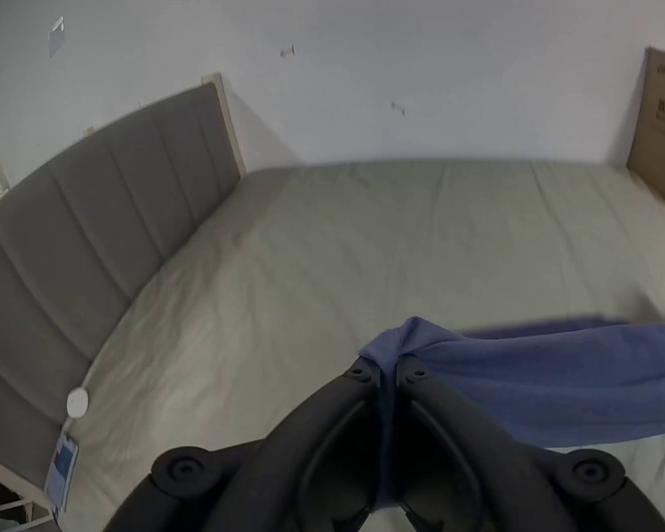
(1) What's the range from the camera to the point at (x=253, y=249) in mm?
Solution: around 622 mm
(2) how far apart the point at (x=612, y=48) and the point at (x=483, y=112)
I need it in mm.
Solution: around 553 mm
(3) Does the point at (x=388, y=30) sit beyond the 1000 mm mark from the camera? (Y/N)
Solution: N
